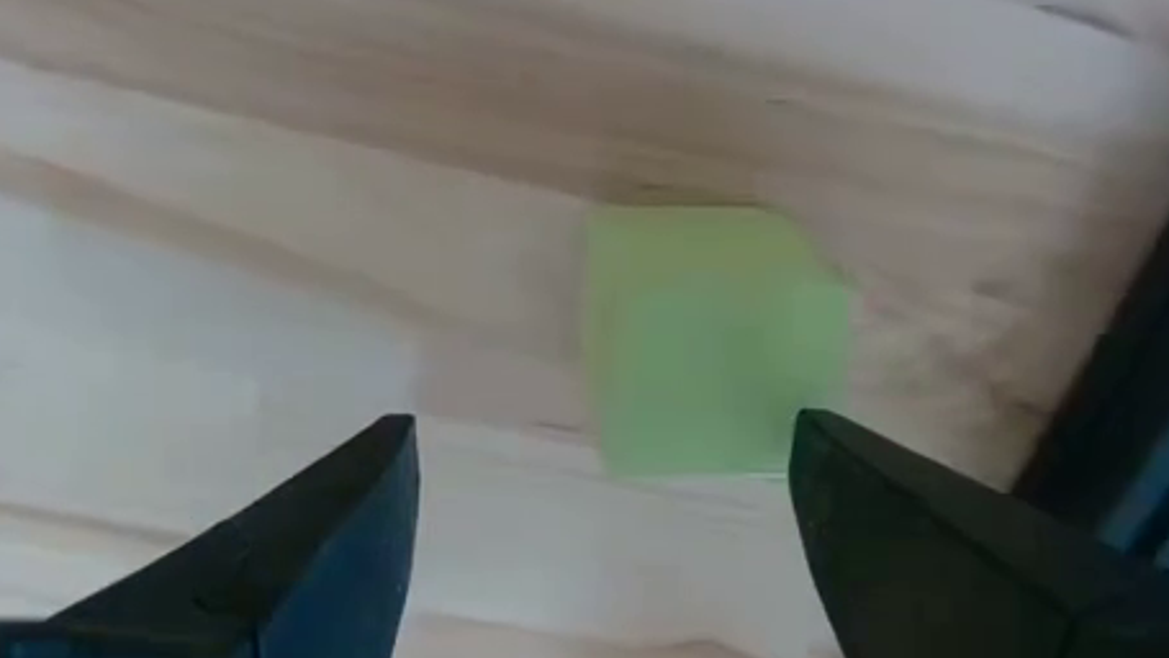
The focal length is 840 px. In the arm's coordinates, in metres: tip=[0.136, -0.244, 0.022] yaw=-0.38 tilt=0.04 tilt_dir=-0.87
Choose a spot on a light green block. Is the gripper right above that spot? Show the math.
Light green block: at (715, 332)
Spot straight below the gripper: (606, 452)
Error right in the image ≈ 0.013 m
Error up in the image ≈ 0.017 m
Image right, in the arm's axes = (cos(yaw), sin(yaw)) = (cos(-0.38), sin(-0.38)) = (0.929, -0.371)
Image up, in the arm's axes = (-sin(yaw), cos(yaw)) = (0.371, 0.929)
Move = error right · image right + error up · image up = 0.013 · (0.929, -0.371) + 0.017 · (0.371, 0.929) = (0.018, 0.011) m
New position = tip + move = (0.136, -0.244) + (0.018, 0.011) = (0.154, -0.233) m
Distance to move = √(0.018² + 0.011²) = 0.021 m
Lined up (within 0.02 m)? 0.021 ≥ 0.02, so no
